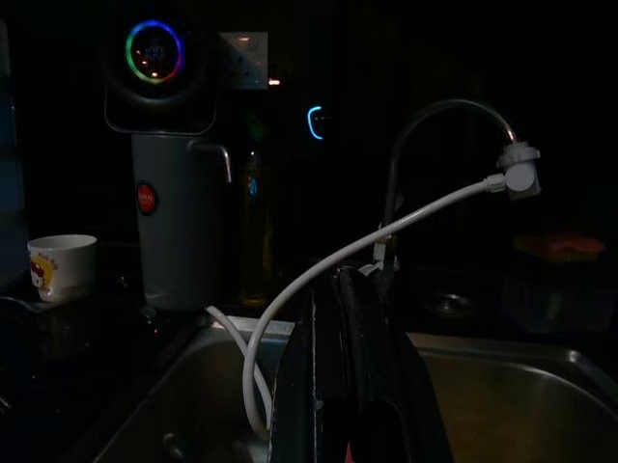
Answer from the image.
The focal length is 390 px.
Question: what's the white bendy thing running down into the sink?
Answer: a hose

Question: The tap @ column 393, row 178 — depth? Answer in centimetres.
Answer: About 53.8 cm.

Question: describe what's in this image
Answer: A dimly lit kitchen counter with a sink, a curved faucet, a cup and a grey cylindrical appliance, with dark gripper fingers in the foreground.

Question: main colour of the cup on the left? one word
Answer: White

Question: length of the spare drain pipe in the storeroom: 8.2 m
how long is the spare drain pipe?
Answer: The spare drain pipe is 8.2 m long.

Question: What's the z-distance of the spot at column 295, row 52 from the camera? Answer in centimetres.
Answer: Roughly 57.6 cm.

